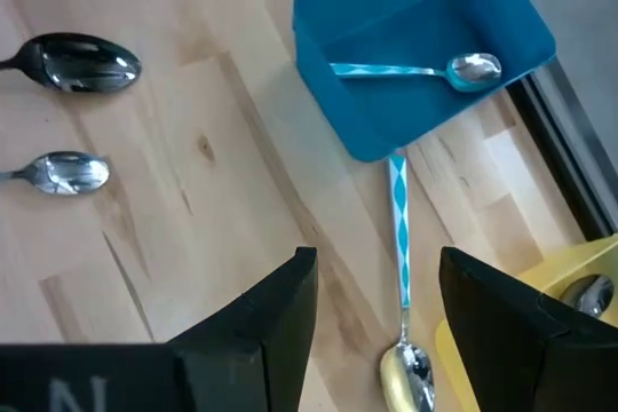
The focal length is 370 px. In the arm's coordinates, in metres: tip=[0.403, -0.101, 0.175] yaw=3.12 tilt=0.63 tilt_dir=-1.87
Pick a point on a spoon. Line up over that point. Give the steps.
Spoon: pixel (73, 62)
Spot straight below the gripper: (319, 283)
Gap right in the picture ≈ -0.176 m
Gap up in the picture ≈ 0.144 m
Picture right, in the arm's axes = (cos(yaw), sin(yaw)) = (cos(3.12), sin(3.12)) = (-1.000, 0.022)
Picture up, in the arm's axes = (-sin(yaw), cos(yaw)) = (-0.022, -1.000)
Move = gap right * picture right + gap up * picture up = -0.176 * (-1.000, 0.022) + 0.144 * (-0.022, -1.000) = (0.173, -0.148) m
Goal = tip + move = (0.403, -0.101) + (0.173, -0.148) = (0.576, -0.249) m
Length of the move = sqrt(0.173^2 + (-0.148)^2) = 0.228 m
Lined up already (within 0.02 m)? 0.228 >= 0.02, so no
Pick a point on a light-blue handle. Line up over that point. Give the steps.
Light-blue handle: pixel (396, 164)
Spot straight below the gripper: (319, 283)
Gap right in the picture ≈ 0.058 m
Gap up in the picture ≈ 0.094 m
Picture right, in the arm's axes = (cos(yaw), sin(yaw)) = (cos(3.12), sin(3.12)) = (-1.000, 0.022)
Picture up, in the arm's axes = (-sin(yaw), cos(yaw)) = (-0.022, -1.000)
Move = gap right * picture right + gap up * picture up = 0.058 * (-1.000, 0.022) + 0.094 * (-0.022, -1.000) = (-0.060, -0.093) m
Goal = tip + move = (0.403, -0.101) + (-0.060, -0.093) = (0.343, -0.194) m
Length of the move = sqrt((-0.060)^2 + (-0.093)^2) = 0.111 m
Lined up already (within 0.02 m)? 0.111 >= 0.02, so no
